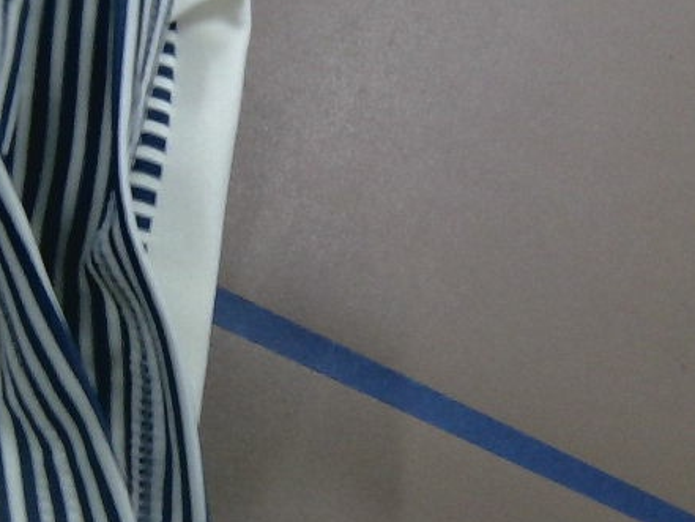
**Give the range difference of the spot at pixel [612, 420] relative to the spot at pixel [18, 302]. Tell me briefly.**
8.6 centimetres farther.

**Find the depth of the spot at pixel [3, 451]. Answer in a sentence.**
It's roughly 16.0 centimetres from the lens.

**distance from camera to the spot at pixel [605, 18]? Answer in a sentence.**
It's about 27.4 centimetres away.

**Does the gap between the lens and the spot at pixel [553, 426] exceed 35 centimetres?**
nope

